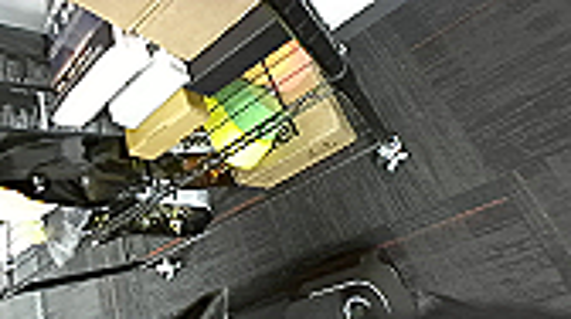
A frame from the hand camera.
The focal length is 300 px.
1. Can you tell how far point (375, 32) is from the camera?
~93.0 centimetres
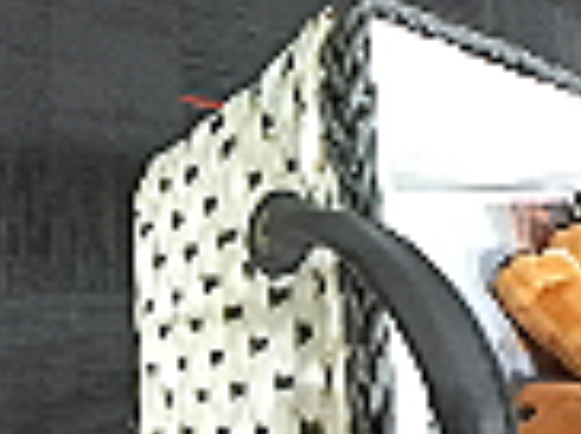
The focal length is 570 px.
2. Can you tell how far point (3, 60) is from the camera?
~67.3 centimetres
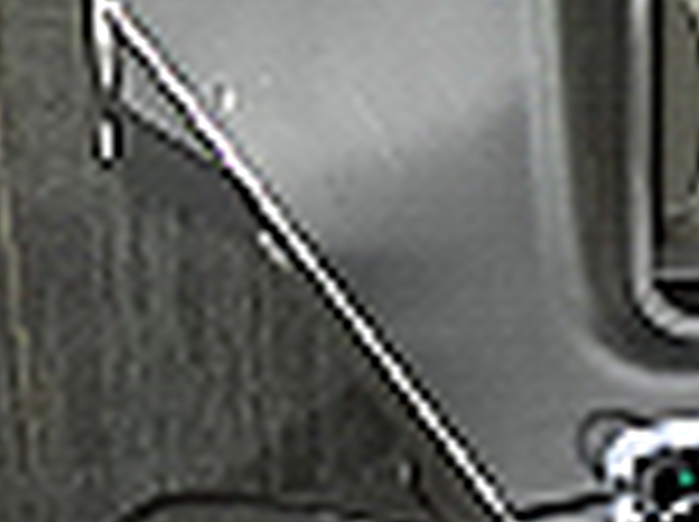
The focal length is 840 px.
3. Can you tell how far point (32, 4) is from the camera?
~63.0 centimetres
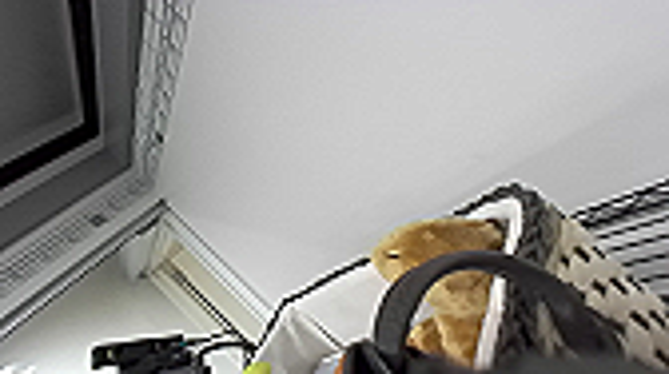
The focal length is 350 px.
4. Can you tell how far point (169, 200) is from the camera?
~147.0 centimetres
